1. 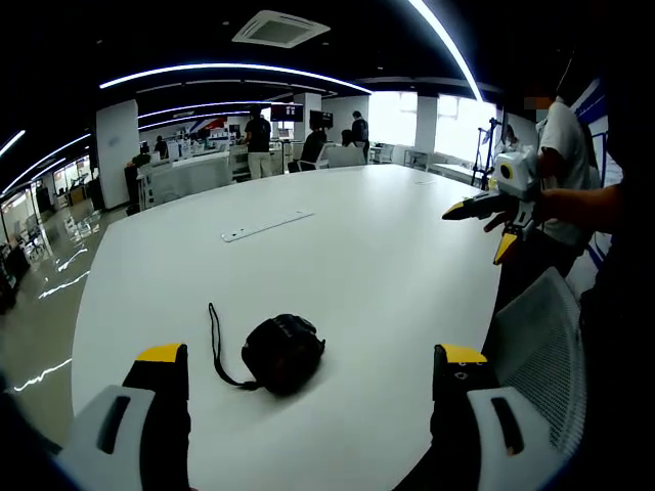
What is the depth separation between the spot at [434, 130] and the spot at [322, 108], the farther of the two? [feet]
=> Approximately 6.3 feet.
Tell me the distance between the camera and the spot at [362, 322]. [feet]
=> Approximately 1.0 feet.
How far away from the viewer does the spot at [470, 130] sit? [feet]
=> Approximately 12.8 feet.
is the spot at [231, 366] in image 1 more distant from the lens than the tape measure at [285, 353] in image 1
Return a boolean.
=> True
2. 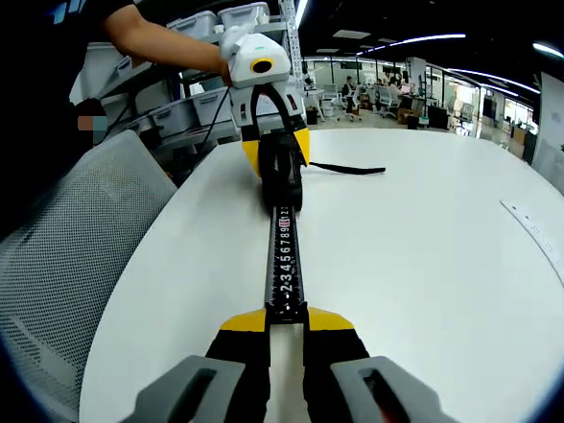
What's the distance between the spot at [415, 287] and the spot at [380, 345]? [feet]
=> Approximately 0.2 feet.
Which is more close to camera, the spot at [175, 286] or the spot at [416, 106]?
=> The spot at [175, 286].
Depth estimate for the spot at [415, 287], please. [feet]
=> Approximately 0.4 feet.
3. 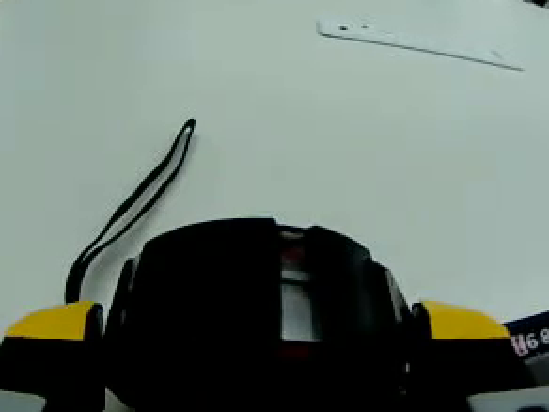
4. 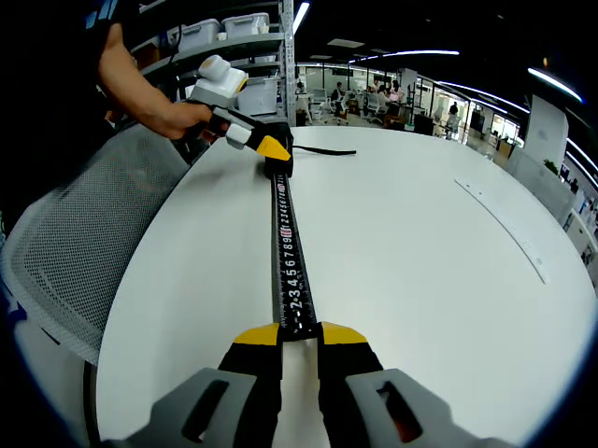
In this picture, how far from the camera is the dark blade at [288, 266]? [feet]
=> Approximately 0.5 feet.
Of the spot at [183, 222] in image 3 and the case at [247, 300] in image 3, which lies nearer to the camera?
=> The case at [247, 300] in image 3.
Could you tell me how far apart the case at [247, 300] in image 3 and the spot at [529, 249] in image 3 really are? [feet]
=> Approximately 0.7 feet.
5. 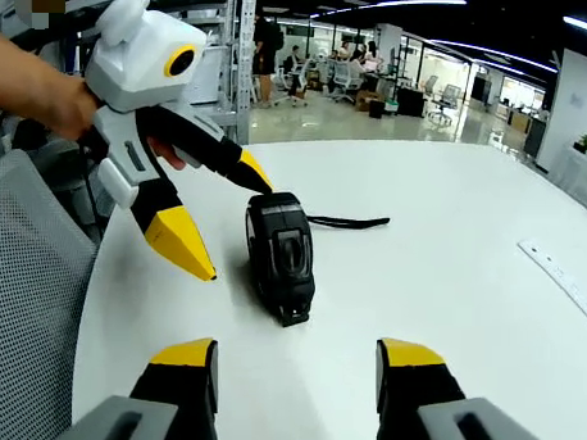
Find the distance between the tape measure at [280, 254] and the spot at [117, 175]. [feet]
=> Approximately 0.4 feet.
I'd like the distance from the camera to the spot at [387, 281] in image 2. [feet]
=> Approximately 0.5 feet.
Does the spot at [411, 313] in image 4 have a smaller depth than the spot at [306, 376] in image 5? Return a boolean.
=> True
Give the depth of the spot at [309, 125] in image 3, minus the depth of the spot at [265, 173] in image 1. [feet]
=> -9.2 feet.
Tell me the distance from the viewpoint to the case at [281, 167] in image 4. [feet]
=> Approximately 1.0 feet.
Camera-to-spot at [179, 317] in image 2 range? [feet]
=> Approximately 0.5 feet.
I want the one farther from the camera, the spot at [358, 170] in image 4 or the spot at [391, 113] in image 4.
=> The spot at [391, 113] in image 4.
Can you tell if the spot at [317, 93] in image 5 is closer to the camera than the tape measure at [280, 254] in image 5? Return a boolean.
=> False
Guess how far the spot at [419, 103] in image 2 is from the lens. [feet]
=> Approximately 11.0 feet.
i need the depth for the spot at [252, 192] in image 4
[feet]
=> Approximately 0.9 feet.
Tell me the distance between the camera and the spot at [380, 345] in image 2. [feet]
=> Approximately 0.3 feet.
